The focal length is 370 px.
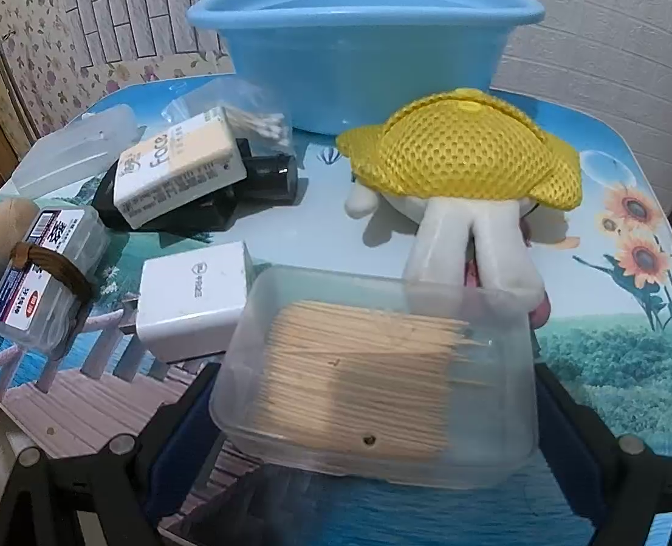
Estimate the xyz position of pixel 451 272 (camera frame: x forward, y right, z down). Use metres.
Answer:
(0.124, 0.040, 0.000)

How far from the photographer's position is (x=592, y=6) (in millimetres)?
426

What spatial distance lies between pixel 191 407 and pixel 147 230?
13.6cm

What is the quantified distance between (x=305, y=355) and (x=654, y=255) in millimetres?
195

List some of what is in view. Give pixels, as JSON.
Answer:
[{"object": "clear toothpick box", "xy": [375, 386]}]

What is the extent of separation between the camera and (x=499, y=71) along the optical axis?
0.61m

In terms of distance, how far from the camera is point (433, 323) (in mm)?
108

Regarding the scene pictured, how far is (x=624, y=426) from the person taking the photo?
10.2 centimetres

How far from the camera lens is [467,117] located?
0.13m

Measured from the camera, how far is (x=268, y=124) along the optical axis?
0.20m

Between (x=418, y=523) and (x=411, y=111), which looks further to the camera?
(x=411, y=111)

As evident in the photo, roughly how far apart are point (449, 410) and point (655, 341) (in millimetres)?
119

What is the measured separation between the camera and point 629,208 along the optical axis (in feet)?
0.58

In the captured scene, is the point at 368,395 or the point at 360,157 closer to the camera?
the point at 368,395

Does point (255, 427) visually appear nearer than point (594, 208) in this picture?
Yes

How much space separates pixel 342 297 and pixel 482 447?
0.204 feet

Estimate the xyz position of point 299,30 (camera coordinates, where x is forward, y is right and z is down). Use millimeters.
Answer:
(151, -21, -115)

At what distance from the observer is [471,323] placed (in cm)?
10.7
